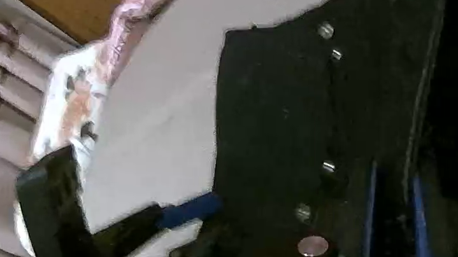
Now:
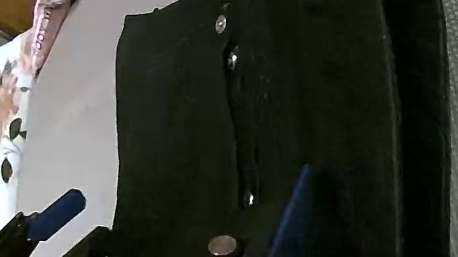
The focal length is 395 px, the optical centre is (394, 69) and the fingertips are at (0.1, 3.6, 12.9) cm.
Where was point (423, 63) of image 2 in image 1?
out of view
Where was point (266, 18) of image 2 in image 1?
[367, 35]
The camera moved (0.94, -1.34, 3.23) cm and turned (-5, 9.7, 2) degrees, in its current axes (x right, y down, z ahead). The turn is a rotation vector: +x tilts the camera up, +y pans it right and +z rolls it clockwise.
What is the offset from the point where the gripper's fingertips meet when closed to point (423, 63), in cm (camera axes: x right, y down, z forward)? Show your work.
Match in image 1: out of view, so can't triangulate
Estimated depth ≈ 15.0 cm
Right of the camera = (x − centre x) × depth ÷ focal length = (423 − 394) × 15.0 ÷ 395 = 1.1 cm
Down from the camera = (y − centre y) × depth ÷ focal length = (63 − 69) × 15.0 ÷ 395 = -0.2 cm
Offset = (right, down, depth) − fingertips = (1.1, -0.2, 15.0) − (0.1, 3.6, 12.9) = (1.0, -3.8, 2.1) cm
If I closed now, would that point be between the fingertips? no
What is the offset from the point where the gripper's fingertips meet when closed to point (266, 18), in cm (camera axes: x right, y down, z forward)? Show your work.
Match in image 1: (367, 35)
Lens distortion: too large to triangulate
Estimated depth ≈ 15.9 cm
Right of the camera ≈ -5.4 cm
Down from the camera ≈ -2.2 cm
Offset = (right, down, depth) − fingertips = (-5.4, -2.2, 15.9) − (0.1, 3.6, 12.9) = (-5.5, -5.8, 3.0) cm
If I closed now, would that point be between the fingertips? no
